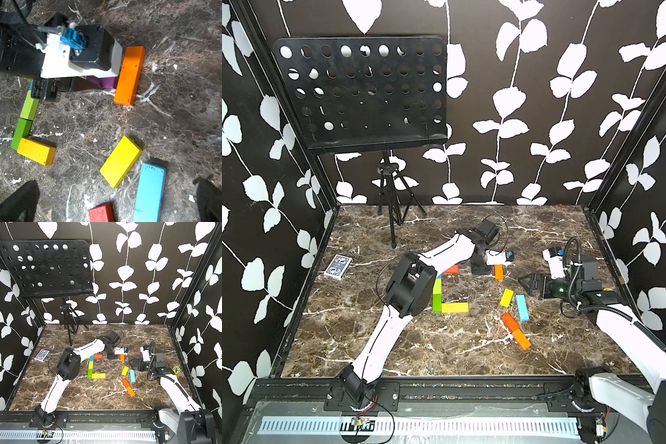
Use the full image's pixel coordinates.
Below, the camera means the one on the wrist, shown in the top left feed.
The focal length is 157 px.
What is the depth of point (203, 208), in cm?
8.5
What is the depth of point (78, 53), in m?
0.133
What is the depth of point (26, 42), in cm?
17.0
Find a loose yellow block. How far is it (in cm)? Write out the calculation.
Pixel: (120, 161)
Edges: (106, 180), (134, 142)
Span in the image = sqrt((134 - 106)**2 + (180 - 142)**2) = 47 px
Physical span ~ 6.3 cm
Depth = focal length * physical span / span in the image = 157 * 6.3 / 47 = 21.0 cm
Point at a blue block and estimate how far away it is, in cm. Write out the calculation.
Pixel: (149, 197)
Edges: (136, 198), (161, 202)
Span in the image = sqrt((161 - 136)**2 + (202 - 198)**2) = 25 px
Physical span ~ 3.0 cm
Depth = focal length * physical span / span in the image = 157 * 3.0 / 25 = 18.8 cm
